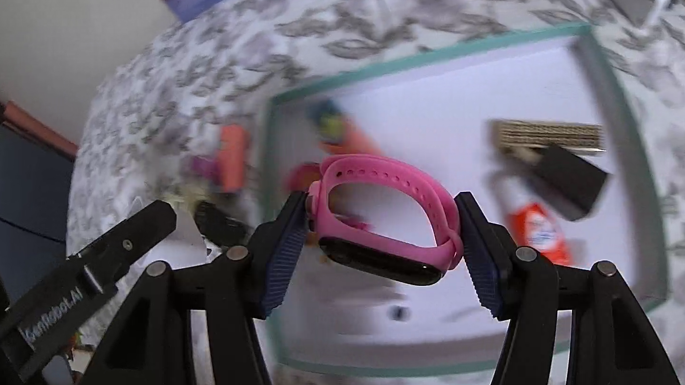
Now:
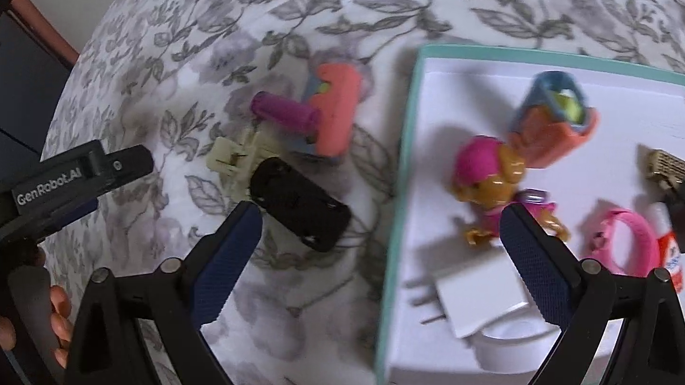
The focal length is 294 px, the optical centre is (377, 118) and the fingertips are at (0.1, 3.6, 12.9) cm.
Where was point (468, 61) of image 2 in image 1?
[310, 97]
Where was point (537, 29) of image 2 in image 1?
[378, 43]
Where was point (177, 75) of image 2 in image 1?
[147, 154]
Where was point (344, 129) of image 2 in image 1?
[238, 171]
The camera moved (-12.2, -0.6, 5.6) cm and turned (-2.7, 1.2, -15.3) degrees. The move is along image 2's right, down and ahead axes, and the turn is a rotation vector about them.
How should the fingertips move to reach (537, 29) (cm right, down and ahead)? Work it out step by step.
In image 1: (378, 43)
Lens distortion: too large to triangulate
Depth by eye ≈ 21.7 cm
Right of the camera ≈ 13.7 cm
Down from the camera ≈ -7.7 cm
Offset = (right, down, depth) - fingertips = (13.7, -7.7, 21.7) - (0.1, 3.6, 12.9) = (13.6, -11.3, 8.8) cm
Is that point where the fingertips would close? no
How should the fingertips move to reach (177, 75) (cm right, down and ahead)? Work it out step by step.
In image 1: (147, 154)
Lens distortion: too large to triangulate
Depth by eye ≈ 25.3 cm
Right of the camera ≈ -20.9 cm
Down from the camera ≈ -4.5 cm
Offset = (right, down, depth) - fingertips = (-20.9, -4.5, 25.3) - (0.1, 3.6, 12.9) = (-21.0, -8.1, 12.4) cm
Is that point where the fingertips would close? no
